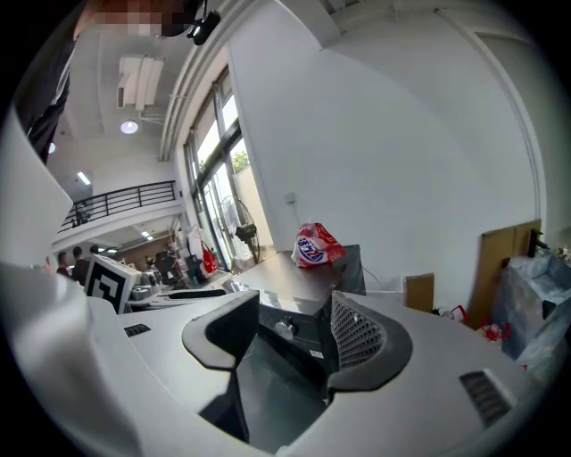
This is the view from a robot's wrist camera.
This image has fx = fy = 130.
### What's the z-distance of the dial at [285, 327] from the camera? Report lengths in centimetres.
The distance from the camera to the dial at [285, 327] comes out to 32.2 cm.

### What's the z-distance of the surface at [233, 156] from the camera? Report lengths in centimetres.
The distance from the camera to the surface at [233, 156] comes out to 208.6 cm.

### What's the z-distance of the surface at [274, 278] from the camera? Report lengths in centimetres.
The distance from the camera to the surface at [274, 278] comes out to 55.9 cm.

### What's the z-distance of the surface at [246, 175] from the camera? Report lengths in centimetres.
The distance from the camera to the surface at [246, 175] comes out to 195.4 cm.

### What's the z-distance of the surface at [234, 126] from the camera? Report lengths in centimetres.
The distance from the camera to the surface at [234, 126] comes out to 173.1 cm.

### What's the z-distance of the surface at [185, 208] from the camera? Report lengths in centimetres.
The distance from the camera to the surface at [185, 208] comes out to 355.3 cm.

### Is the surface at [406, 175] out past 43 cm from the camera? True or false?
True

### please estimate depth for the surface at [280, 338]
Report lengths in centimetres.
The range from the camera to the surface at [280, 338] is 37.6 cm.

